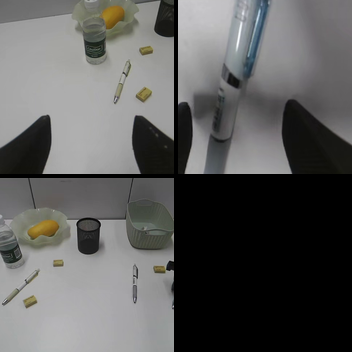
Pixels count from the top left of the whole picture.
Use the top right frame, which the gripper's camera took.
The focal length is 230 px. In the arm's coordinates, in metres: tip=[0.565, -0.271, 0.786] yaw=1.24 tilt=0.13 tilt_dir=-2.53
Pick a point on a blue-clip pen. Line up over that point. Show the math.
Blue-clip pen: at (239, 61)
Where the gripper would land: (238, 118)
Gap right in the image ~ 0.000 m
Gap up in the image ~ 0.033 m
Image right, in the arm's axes = (cos(yaw), sin(yaw)) = (cos(1.24), sin(1.24)) = (0.325, 0.946)
Image up, in the arm's axes = (-sin(yaw), cos(yaw)) = (-0.946, 0.325)
Move = gap right * image right + gap up * image up = 0.000 * (0.325, 0.946) + 0.033 * (-0.946, 0.325) = (-0.031, 0.011) m
Goal = tip + move = (0.565, -0.271) + (-0.031, 0.011) = (0.534, -0.260) m
Distance to move = sqrt((-0.031)**2 + 0.011**2) = 0.033 m
Lined up before moving (within 0.02 m)? 0.033 >= 0.02, so no
